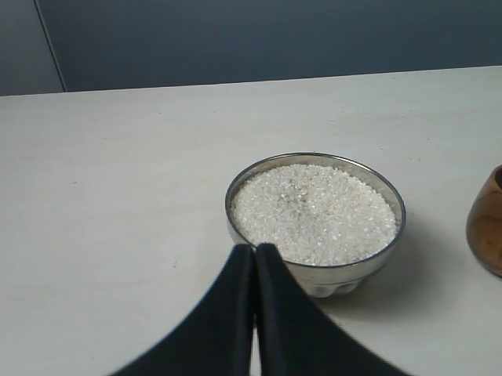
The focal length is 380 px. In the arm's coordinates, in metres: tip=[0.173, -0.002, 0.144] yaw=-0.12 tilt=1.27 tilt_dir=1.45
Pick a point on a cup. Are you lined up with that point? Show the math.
Cup: pixel (488, 229)
Spot straight below the gripper: below the picture
Error right in the picture: about 0.178 m
Error up in the picture: about 0.130 m
Picture right, in the arm's axes = (cos(yaw), sin(yaw)) = (cos(-0.12), sin(-0.12)) = (0.993, -0.120)
Picture up, in the arm's axes = (-sin(yaw), cos(yaw)) = (0.120, 0.993)
Move = error right * picture right + error up * picture up = 0.178 * (0.993, -0.120) + 0.130 * (0.120, 0.993) = (0.192, 0.108) m
Target = tip + move = (0.173, -0.002) + (0.192, 0.108) = (0.365, 0.106) m
Distance to move = sqrt(0.192^2 + 0.108^2) = 0.220 m
Lined up (within 0.02 m)? 0.220 >= 0.02, so no
